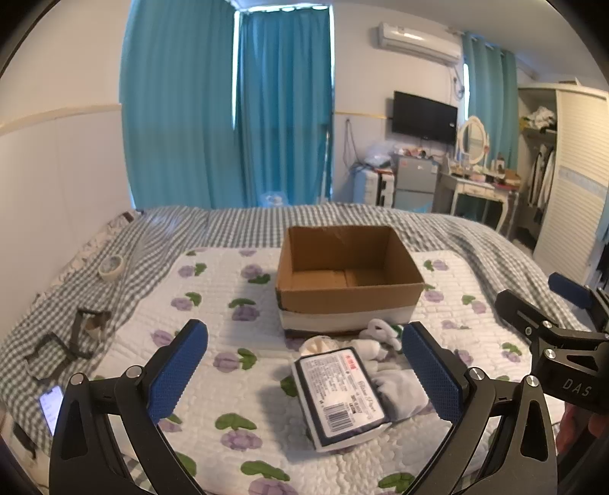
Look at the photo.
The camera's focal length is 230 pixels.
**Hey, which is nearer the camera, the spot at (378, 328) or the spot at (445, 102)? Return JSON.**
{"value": "spot at (378, 328)"}

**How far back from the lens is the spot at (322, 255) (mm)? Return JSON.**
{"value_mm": 492}

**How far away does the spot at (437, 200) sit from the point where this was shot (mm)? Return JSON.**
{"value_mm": 2086}

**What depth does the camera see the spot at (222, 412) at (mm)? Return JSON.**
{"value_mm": 241}

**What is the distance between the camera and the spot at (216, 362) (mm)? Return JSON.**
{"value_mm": 326}

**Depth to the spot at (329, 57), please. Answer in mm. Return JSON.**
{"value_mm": 1683}

